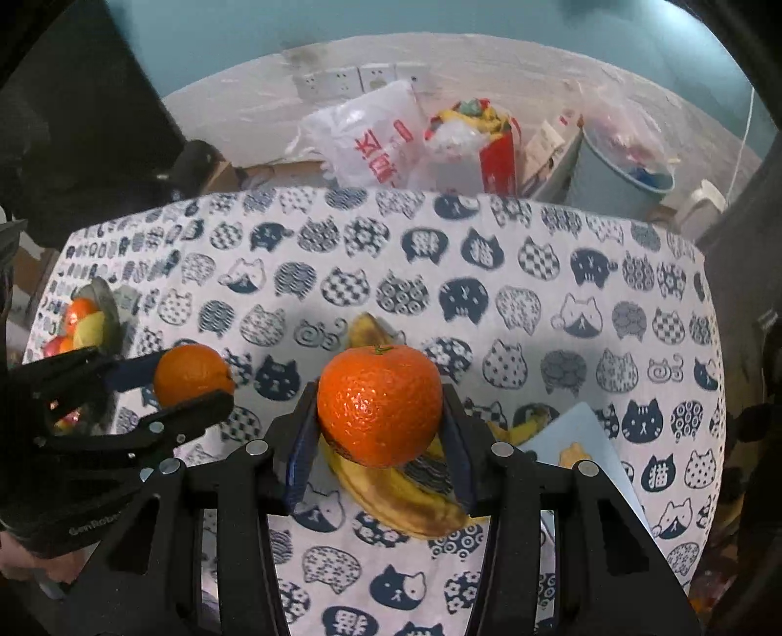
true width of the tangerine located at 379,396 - 4 cm
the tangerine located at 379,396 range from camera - 9 cm
